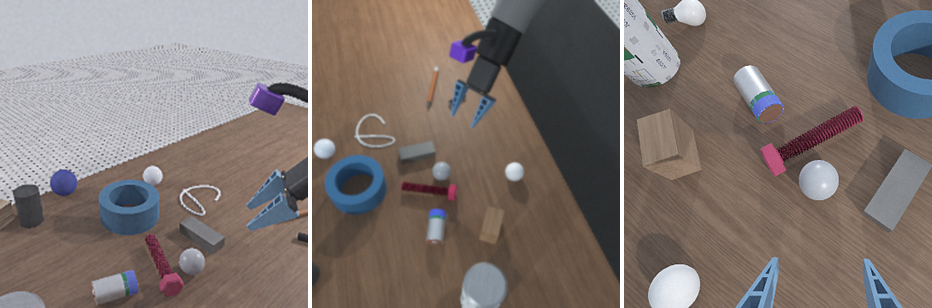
### How much distance separates the camera from the bolt at (810, 139)? (in mm) Just the number.
272

### What's the distance from my viewpoint to the battery at (758, 94)? (in mm) Just the number.
291

### Camera-to-block at (897, 191) range? (in mm) Just the number.
237

### Not the pixel distance, the real one: how far is the block at (897, 191) from the ball at (818, 179)? (in mm) Just the number.
78

### the depth at the ball at (818, 179)? (in mm) Just the number.
238

### Estimate the camera's range to the spot at (888, 123). (in mm) Just the number.
285

### camera to the spot at (923, 12) distance pls
(in mm) Just the number.
274

### checking depth order, the spot at (644, 268) or the spot at (809, 303) nearer the camera?
spot at (809, 303)

